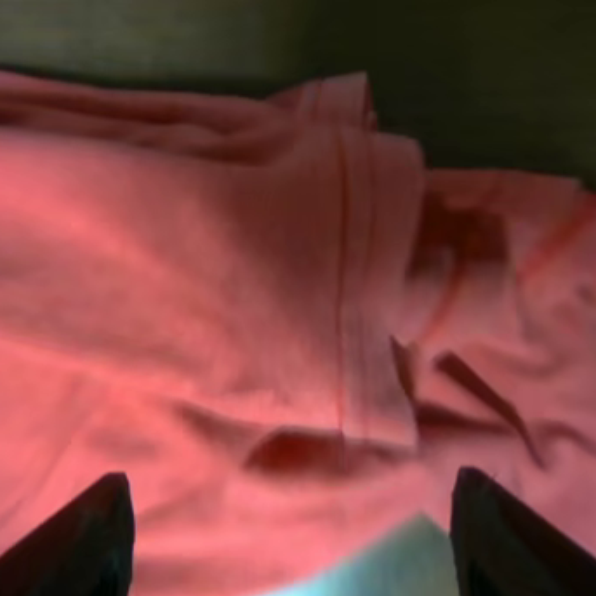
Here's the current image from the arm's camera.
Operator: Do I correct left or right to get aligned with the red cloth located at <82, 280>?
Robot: left
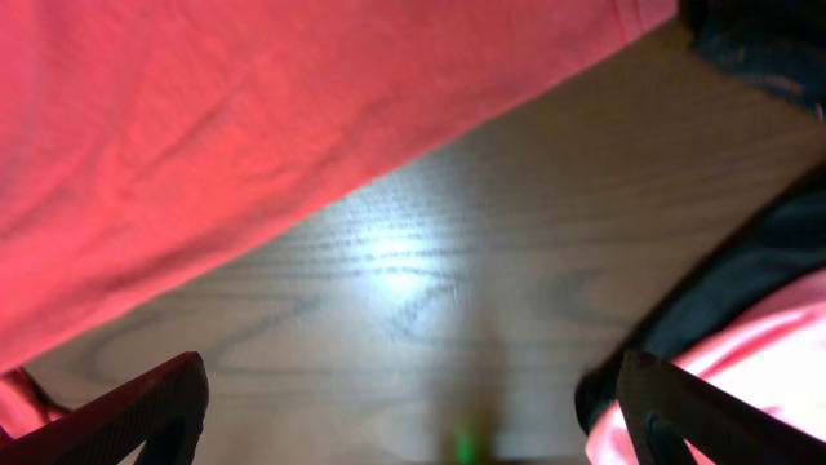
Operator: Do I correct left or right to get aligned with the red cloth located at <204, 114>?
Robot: left
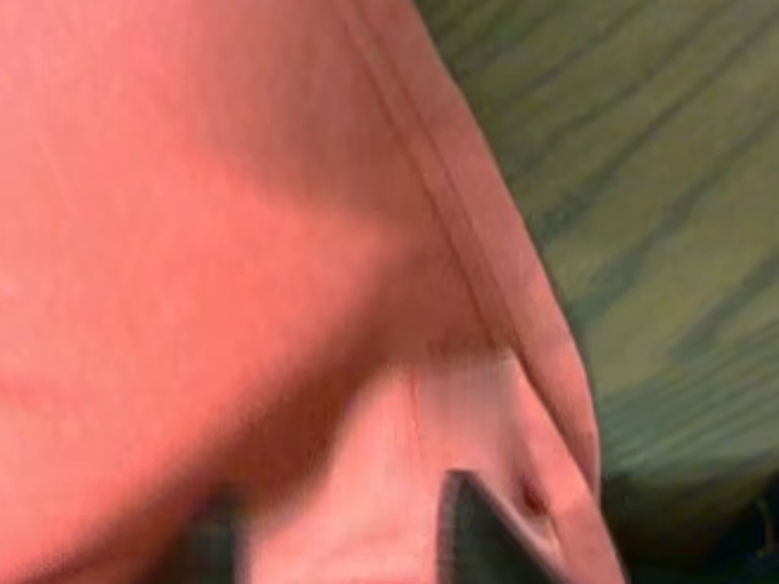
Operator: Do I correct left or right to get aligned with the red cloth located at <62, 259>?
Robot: left
